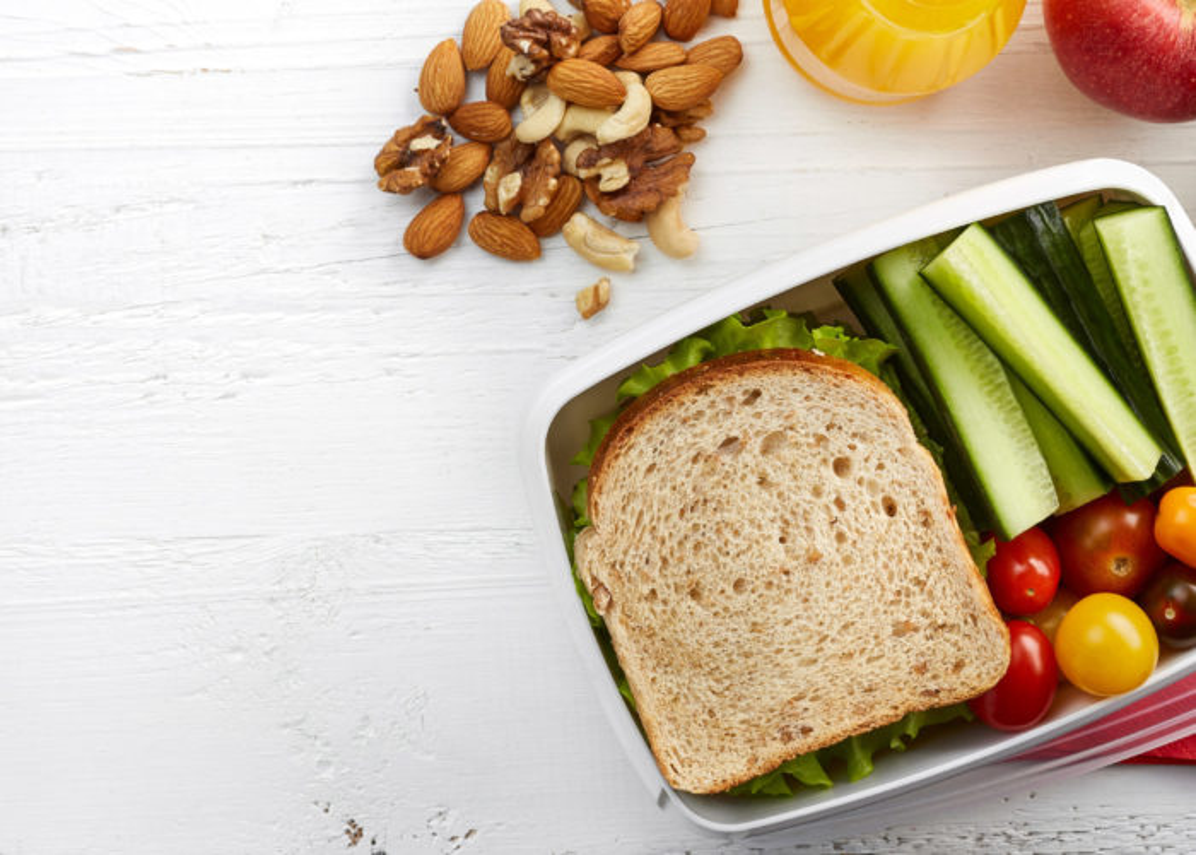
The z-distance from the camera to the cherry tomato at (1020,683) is 0.402 metres.
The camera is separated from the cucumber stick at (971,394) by 0.405 metres.
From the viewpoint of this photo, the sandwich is 0.403 metres away.
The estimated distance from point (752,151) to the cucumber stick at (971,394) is 0.102 metres.
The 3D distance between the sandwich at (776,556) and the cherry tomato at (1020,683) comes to 0.075 metres.
